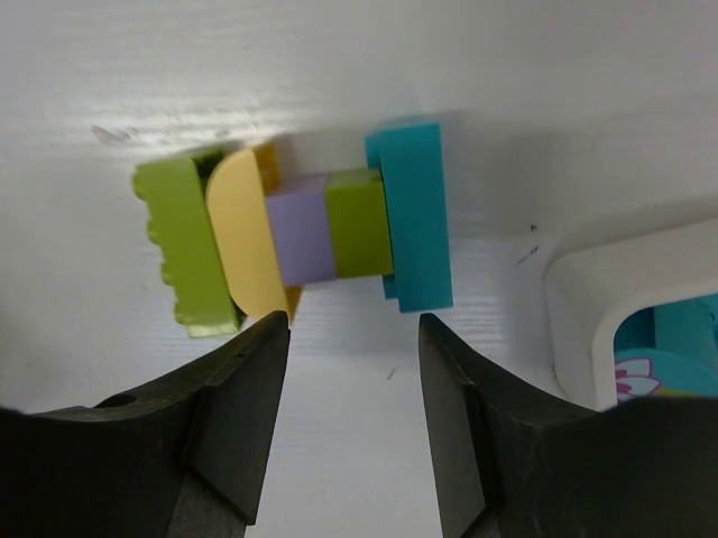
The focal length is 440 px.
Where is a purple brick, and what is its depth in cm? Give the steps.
Location: (297, 204)
Opposite edges: (296, 180), (305, 282)
Apparent size = sqrt((305 - 296)**2 + (282 - 180)**2) = 102 px
Real size ~ 3.6 cm
Distance from the camera = focal length * real size / apparent size = 440 * 3.6 / 102 = 15.5 cm
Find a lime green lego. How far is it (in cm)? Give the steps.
Location: (355, 193)
Opposite edges: (330, 227), (386, 220)
Apparent size = sqrt((386 - 330)**2 + (227 - 220)**2) = 56 px
Real size ~ 1.8 cm
Distance from the camera = focal length * real size / apparent size = 440 * 1.8 / 56 = 14.1 cm
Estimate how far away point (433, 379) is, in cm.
11.3
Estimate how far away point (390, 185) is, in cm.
13.9
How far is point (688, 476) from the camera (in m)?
0.030
